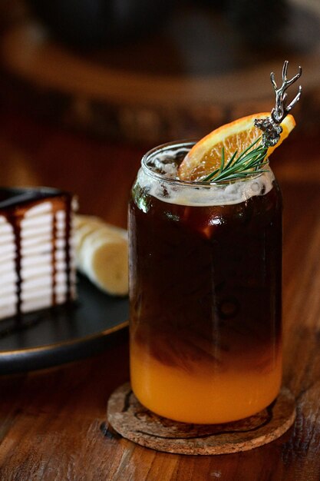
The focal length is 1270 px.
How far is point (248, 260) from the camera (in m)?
0.62
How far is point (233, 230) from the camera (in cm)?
61.1
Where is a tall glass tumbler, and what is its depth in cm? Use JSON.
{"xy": [205, 293], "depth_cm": 61.9}
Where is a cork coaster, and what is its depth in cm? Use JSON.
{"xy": [198, 433], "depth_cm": 63.6}
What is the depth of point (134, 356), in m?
0.66
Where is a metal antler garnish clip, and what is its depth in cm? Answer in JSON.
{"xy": [278, 108], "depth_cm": 59.6}
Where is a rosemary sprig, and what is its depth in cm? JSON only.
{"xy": [239, 164], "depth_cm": 60.7}
